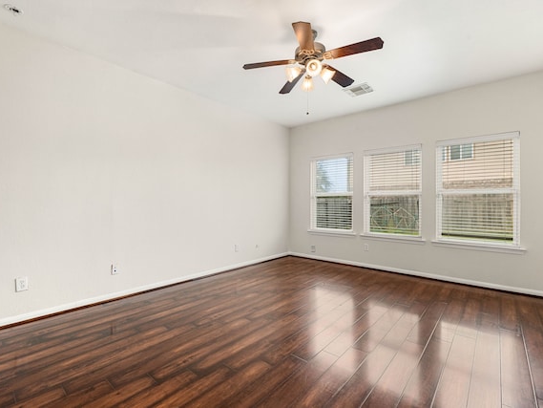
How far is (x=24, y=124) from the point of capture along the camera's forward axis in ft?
8.48

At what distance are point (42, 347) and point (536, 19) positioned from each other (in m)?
5.07

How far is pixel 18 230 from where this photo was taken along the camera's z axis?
255cm

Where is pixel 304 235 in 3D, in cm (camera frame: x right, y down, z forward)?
(70, 67, 584)

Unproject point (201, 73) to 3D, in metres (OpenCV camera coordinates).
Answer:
(-0.90, -1.68, 3.46)

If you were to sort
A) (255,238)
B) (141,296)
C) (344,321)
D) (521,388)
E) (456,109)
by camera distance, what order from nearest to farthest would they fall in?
(521,388) → (344,321) → (141,296) → (456,109) → (255,238)

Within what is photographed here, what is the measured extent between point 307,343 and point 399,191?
3344mm

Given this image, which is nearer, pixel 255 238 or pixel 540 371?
pixel 540 371

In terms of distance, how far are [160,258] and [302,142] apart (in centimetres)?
370

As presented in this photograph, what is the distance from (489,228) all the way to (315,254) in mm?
2838

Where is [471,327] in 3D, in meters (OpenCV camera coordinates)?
(1.90, 1.17, 2.66)

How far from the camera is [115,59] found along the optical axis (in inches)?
123

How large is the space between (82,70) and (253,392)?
3.56m

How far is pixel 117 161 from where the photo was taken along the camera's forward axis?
328 cm

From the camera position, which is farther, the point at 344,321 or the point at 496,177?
the point at 496,177

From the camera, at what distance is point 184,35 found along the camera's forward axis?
2674 millimetres

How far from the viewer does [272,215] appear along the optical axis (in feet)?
18.5

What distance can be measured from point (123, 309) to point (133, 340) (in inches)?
31.9

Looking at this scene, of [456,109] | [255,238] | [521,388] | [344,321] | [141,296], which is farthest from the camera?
[255,238]

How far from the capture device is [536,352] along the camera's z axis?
7.34 ft

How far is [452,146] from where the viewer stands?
420 cm

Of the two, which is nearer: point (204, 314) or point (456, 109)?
point (204, 314)

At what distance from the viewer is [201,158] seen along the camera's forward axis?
13.9 ft
